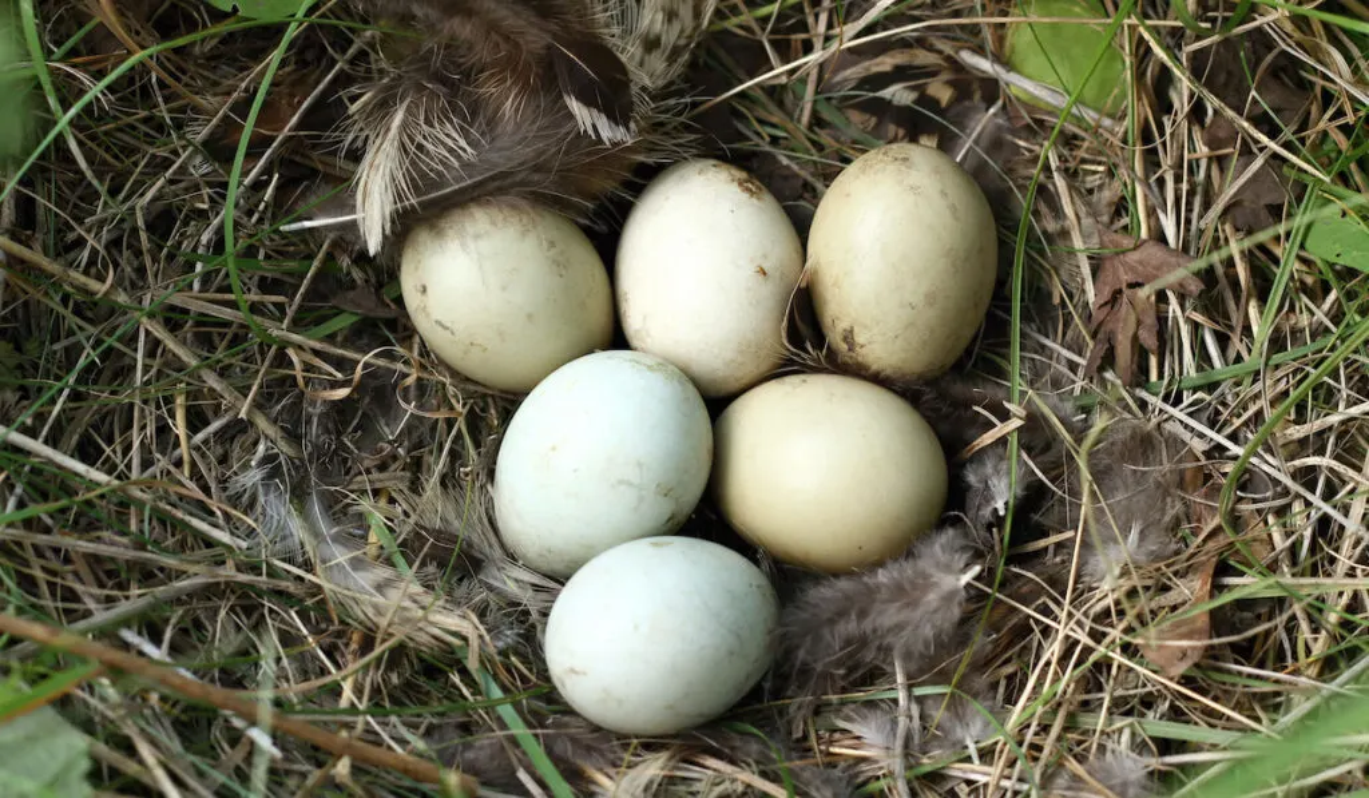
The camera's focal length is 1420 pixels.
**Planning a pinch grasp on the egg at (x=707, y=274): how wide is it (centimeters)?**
3.7cm.

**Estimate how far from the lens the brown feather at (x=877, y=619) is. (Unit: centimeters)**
24.7cm.

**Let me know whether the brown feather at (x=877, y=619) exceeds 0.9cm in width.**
Yes.

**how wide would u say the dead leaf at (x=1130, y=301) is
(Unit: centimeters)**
2.0cm.

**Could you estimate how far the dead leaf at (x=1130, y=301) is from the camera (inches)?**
10.7in.

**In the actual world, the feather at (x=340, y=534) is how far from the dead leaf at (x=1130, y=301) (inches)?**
6.2in.

